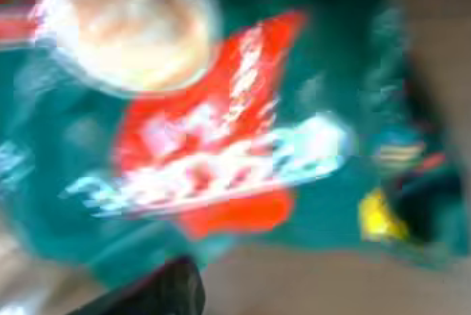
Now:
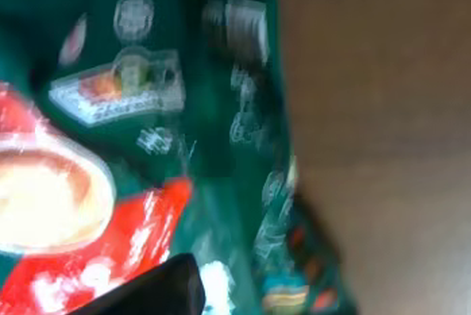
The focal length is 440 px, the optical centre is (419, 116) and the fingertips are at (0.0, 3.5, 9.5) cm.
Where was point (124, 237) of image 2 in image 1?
[231, 78]
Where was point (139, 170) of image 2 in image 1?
out of view
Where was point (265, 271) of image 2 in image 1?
[372, 123]
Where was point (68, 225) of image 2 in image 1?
[169, 63]
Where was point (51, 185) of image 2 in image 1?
[151, 16]
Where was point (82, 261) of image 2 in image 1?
[190, 105]
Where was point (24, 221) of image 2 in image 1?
[128, 57]
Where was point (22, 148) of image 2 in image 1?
out of view
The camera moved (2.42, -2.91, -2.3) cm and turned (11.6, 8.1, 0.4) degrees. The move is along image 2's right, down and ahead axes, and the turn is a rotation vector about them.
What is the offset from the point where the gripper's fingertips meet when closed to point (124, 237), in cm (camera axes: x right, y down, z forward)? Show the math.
Match in image 1: (231, 78)
Lens distortion: small
Without the rotation = (231, 78) rotated by (-11.6, -8.1, -0.4) degrees = (151, 170)
Disparity in y = 170 - 237 = -67 px
Pixels from centre = 170 - 116 = 54 px
Depth = (focal length * move down - pixels from centre * move ahead) / disparity = (440 * (-2.91) - 54 * (-2.3)) / (-67) = (-1280.4 - (-124.2)) / (-67) = -1156.2 / (-67) = 17.3 cm
Right of the camera: about -11.8 cm
Down from the camera: about 4.8 cm
From the fingertips = (right, down, depth) - fingertips = (-11.8, 4.8, 17.3) - (0.0, 3.5, 9.5) = (-11.8, 1.3, 7.8) cm
Between the fingers? no
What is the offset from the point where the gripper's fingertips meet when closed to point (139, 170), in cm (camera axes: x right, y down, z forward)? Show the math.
Match in image 1: out of view, so can't triangulate
Depth: about 16.3 cm
Right of the camera = (x - centre x) * depth / focal length = (139 - 419) * 16.3 / 440 = -10.4 cm
Down from the camera = (y - centre y) * depth / focal length = (170 - 116) * 16.3 / 440 = 2.0 cm
From the fingertips = (right, down, depth) - fingertips = (-10.4, 2.0, 16.3) - (0.0, 3.5, 9.5) = (-10.4, -1.5, 6.8) cm
Between the fingers? no
